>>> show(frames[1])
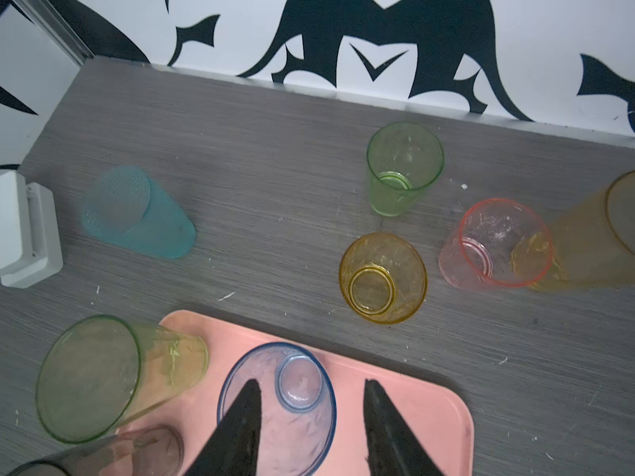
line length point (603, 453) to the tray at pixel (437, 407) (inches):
7
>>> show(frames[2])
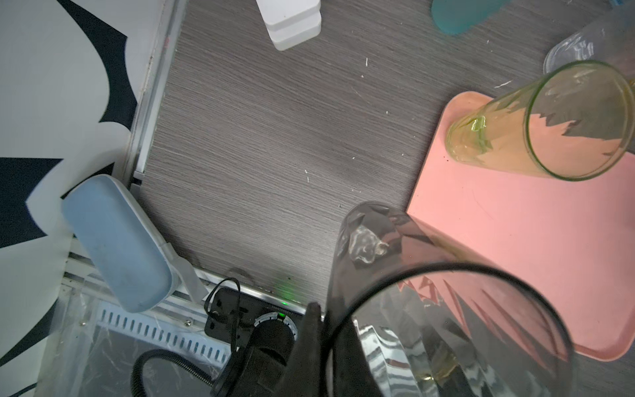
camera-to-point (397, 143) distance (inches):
12
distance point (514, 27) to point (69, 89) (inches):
22
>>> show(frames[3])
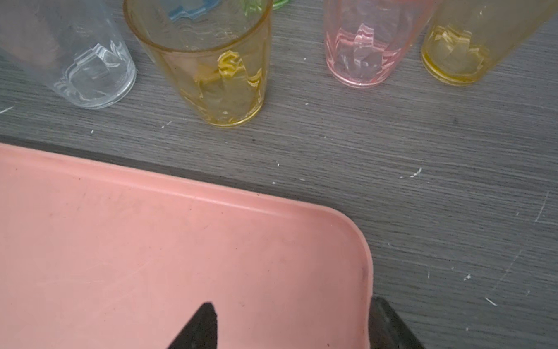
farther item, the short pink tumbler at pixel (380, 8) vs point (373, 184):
point (373, 184)
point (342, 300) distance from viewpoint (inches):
7
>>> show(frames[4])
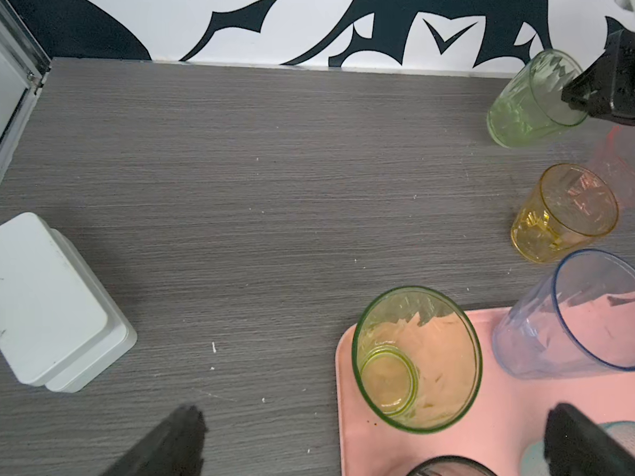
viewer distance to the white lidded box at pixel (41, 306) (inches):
13
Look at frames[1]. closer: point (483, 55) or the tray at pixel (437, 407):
tray at pixel (437, 407)
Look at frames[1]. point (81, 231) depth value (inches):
16
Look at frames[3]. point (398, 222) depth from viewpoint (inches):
8
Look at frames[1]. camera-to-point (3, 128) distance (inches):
18
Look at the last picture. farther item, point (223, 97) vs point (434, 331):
point (223, 97)
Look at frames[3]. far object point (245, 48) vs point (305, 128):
point (305, 128)
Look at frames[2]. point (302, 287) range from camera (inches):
13
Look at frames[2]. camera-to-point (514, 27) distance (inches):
12
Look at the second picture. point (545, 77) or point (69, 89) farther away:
point (69, 89)
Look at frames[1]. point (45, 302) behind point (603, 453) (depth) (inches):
4
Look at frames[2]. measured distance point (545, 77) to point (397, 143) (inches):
6
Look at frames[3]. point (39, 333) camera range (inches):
7
